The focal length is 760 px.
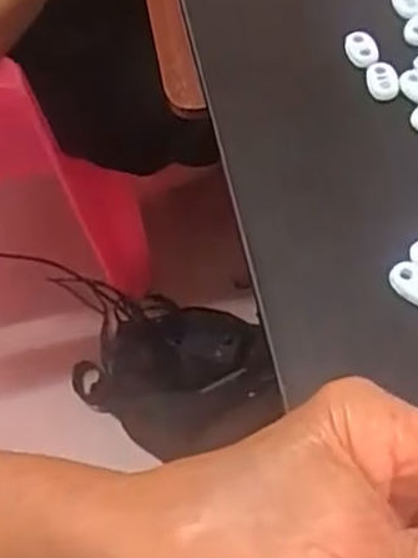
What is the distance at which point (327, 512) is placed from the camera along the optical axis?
20.4cm

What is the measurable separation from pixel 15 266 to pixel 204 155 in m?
0.34

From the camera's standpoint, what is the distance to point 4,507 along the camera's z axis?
24.5cm

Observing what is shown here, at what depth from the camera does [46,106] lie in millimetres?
846

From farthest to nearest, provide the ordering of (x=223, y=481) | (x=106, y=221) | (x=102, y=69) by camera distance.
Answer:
(x=106, y=221) > (x=102, y=69) > (x=223, y=481)

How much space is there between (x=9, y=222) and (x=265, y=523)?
88.2cm

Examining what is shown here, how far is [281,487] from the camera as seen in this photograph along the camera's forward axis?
0.687 ft

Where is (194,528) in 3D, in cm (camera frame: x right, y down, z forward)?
(-0.4, 6.6, 20.9)

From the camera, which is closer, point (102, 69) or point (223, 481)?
point (223, 481)

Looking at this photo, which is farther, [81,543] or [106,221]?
[106,221]

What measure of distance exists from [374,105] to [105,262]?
0.75 metres

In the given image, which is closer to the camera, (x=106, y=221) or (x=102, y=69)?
(x=102, y=69)

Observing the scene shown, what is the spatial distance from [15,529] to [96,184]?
0.77 metres

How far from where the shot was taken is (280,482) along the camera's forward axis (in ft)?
0.69

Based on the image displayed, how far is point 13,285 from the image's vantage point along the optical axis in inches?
44.50

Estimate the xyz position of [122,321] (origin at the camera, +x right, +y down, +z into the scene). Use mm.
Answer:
(-127, 61, 1147)

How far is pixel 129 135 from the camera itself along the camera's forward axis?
35.27 inches

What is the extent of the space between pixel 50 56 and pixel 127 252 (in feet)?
1.18

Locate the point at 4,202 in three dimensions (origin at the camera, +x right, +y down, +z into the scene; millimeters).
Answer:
(-266, -101, 1004)

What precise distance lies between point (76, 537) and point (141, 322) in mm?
914

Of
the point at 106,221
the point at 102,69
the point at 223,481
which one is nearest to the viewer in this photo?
the point at 223,481

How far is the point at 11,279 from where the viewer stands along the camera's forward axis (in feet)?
3.68

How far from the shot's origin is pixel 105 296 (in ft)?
3.69
